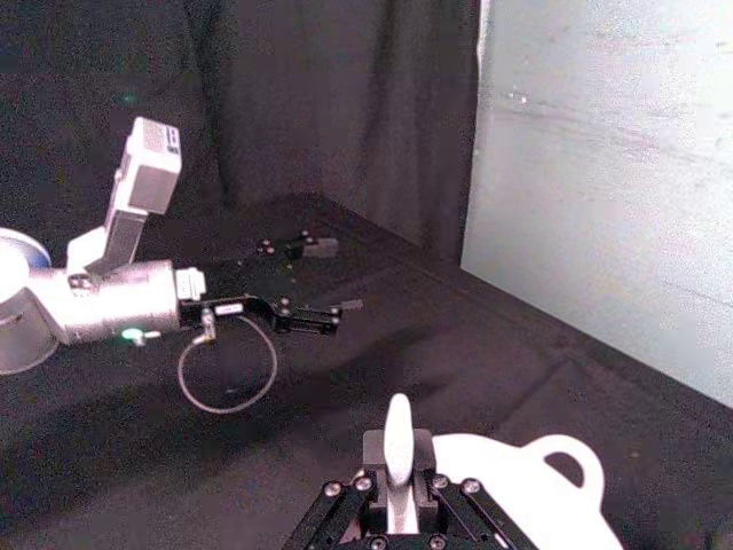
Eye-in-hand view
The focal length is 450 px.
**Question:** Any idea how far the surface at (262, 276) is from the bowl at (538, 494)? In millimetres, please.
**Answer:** 267 millimetres.

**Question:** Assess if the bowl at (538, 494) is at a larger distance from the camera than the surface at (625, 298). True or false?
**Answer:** False.

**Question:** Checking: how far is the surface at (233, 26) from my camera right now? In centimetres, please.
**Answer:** 67.1 centimetres.

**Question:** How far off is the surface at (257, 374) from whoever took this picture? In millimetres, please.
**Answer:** 465 millimetres.

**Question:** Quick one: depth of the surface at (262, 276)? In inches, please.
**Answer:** 15.5 inches.

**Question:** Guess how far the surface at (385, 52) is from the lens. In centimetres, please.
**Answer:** 78.2 centimetres.

